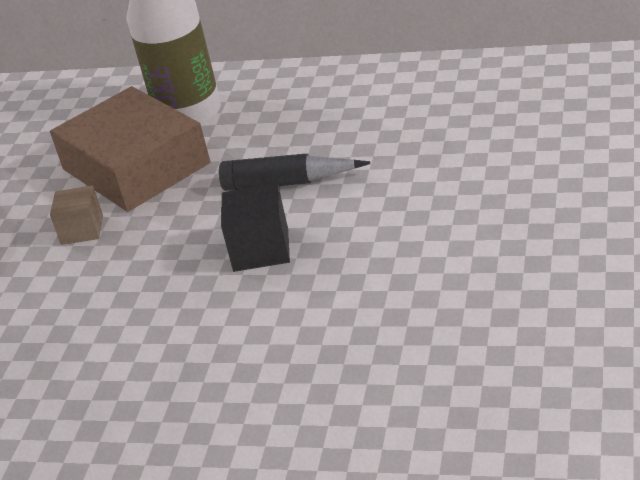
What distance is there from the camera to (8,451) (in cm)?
62.6

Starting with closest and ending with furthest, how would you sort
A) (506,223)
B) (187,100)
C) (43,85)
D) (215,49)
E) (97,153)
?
(506,223) < (97,153) < (187,100) < (43,85) < (215,49)

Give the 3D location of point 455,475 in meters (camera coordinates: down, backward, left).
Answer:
(0.104, -0.566, -0.060)

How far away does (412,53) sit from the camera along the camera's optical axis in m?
0.868

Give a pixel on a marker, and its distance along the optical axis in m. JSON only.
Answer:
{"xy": [281, 170], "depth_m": 0.756}

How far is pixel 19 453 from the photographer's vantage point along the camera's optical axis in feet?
2.045

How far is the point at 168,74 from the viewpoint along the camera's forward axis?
816mm

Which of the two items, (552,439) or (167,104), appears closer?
(552,439)

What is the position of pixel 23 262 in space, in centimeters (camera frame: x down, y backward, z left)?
(1.3, -75.0, 17.4)

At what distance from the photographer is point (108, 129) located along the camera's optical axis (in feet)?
2.603

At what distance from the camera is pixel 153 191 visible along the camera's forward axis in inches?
30.68

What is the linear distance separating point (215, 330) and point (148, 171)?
5.56 inches

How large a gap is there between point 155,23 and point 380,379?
29.7 centimetres

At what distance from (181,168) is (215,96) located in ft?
0.259

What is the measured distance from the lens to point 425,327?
2.121ft

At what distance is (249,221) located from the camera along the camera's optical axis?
689 mm

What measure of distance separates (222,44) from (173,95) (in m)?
0.368

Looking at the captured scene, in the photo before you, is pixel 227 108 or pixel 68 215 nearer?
pixel 68 215
